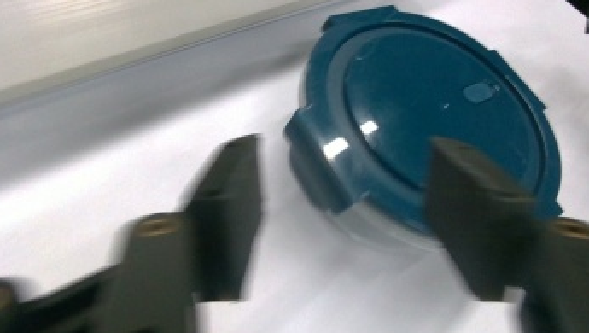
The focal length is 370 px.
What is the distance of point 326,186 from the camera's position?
0.160 metres

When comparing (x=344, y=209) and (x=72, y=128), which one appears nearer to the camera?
(x=344, y=209)

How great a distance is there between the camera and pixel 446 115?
0.188 metres

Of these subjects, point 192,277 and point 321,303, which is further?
point 321,303

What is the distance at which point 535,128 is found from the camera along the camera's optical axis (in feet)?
0.657

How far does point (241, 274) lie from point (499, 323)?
19.4 cm

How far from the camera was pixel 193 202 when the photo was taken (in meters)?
0.080

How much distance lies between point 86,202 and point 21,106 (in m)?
0.069

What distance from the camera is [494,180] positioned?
0.084m

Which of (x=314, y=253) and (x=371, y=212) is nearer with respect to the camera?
(x=371, y=212)

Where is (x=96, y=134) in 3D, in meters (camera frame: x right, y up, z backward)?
(-0.110, 0.018, -0.214)

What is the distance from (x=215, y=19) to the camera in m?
0.260

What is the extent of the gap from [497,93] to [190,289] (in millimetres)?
207

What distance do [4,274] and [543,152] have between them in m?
0.270

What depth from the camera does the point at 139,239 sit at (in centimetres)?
7.4

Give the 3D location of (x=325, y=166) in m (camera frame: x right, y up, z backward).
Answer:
(0.013, 0.000, -0.159)

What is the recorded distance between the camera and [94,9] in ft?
0.787
